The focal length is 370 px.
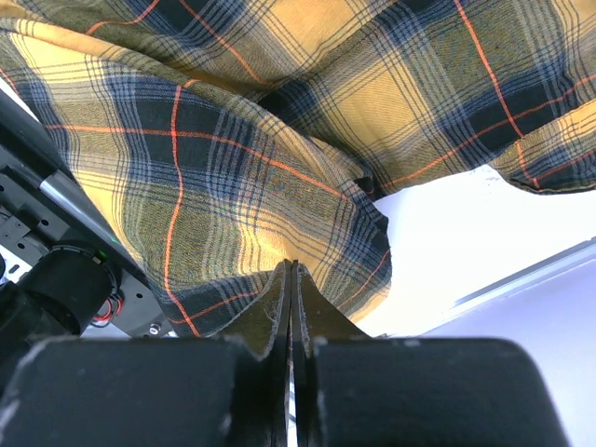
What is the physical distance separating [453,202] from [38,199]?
33.1 cm

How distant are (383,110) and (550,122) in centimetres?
10.1

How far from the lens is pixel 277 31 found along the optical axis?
0.699ft

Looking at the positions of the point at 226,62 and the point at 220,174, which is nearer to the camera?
the point at 220,174

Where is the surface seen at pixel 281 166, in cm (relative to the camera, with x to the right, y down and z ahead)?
(-0.7, -2.9, 17.9)

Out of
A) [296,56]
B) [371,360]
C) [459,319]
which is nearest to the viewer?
[371,360]

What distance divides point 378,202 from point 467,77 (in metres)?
0.105

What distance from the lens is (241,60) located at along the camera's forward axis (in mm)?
222

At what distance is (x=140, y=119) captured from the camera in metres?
0.189

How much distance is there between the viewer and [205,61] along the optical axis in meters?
0.220

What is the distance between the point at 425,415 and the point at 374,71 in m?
0.220

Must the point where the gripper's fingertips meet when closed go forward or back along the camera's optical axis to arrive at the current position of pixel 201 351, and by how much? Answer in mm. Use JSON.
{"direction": "back", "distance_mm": 116}

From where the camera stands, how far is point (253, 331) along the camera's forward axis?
83 millimetres

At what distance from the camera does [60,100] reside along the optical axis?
0.208 metres

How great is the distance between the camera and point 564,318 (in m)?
0.326

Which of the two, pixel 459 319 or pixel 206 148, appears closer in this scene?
pixel 206 148

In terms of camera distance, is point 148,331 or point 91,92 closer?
point 91,92

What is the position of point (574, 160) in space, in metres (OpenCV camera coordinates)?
(0.179, -0.041, 0.232)

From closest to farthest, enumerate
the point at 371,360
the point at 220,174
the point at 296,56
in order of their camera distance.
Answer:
the point at 371,360
the point at 220,174
the point at 296,56

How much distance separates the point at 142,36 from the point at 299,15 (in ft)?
0.306

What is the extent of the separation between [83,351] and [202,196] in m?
0.153

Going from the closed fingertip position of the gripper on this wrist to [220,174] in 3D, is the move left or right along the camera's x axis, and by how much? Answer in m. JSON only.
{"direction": "left", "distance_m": 0.035}

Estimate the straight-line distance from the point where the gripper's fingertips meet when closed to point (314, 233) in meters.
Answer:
0.039

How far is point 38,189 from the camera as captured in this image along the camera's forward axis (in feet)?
0.972

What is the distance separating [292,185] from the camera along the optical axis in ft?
0.590

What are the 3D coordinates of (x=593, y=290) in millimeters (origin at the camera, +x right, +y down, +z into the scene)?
(268, 59, 324)

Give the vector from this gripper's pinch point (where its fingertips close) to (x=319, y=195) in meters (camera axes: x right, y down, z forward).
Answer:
(0.014, -0.035, 0.035)
